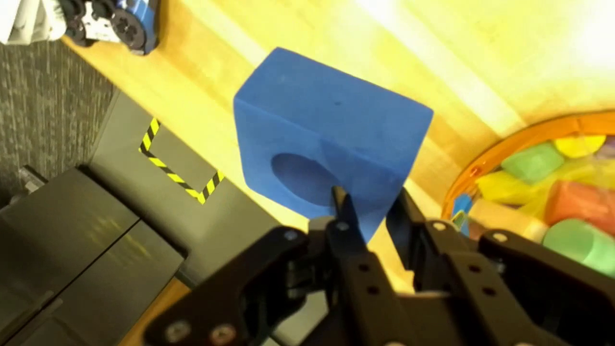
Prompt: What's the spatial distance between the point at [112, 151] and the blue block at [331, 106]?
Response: 233.7 cm

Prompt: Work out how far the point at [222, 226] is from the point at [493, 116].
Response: My estimate is 198.2 cm.

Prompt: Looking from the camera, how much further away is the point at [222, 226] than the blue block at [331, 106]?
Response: Something like 201.8 cm.

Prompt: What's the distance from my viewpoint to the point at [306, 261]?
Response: I'd say 11.6 cm.

